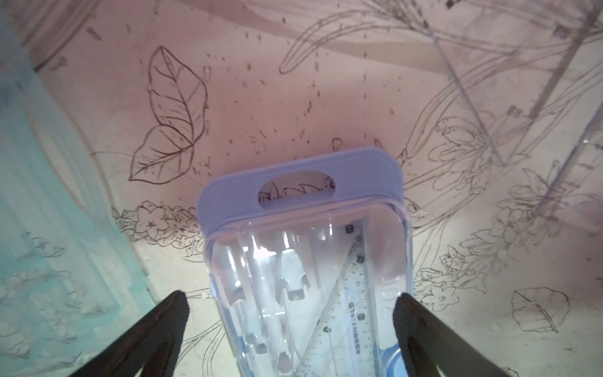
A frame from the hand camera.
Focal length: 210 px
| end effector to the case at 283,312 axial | 0.4 in |
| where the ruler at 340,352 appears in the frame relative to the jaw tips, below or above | below |
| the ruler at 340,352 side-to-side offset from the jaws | 1.1 in right |
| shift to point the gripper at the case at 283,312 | 0.2 in left, then 0.7 in down |
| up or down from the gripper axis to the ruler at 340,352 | down |
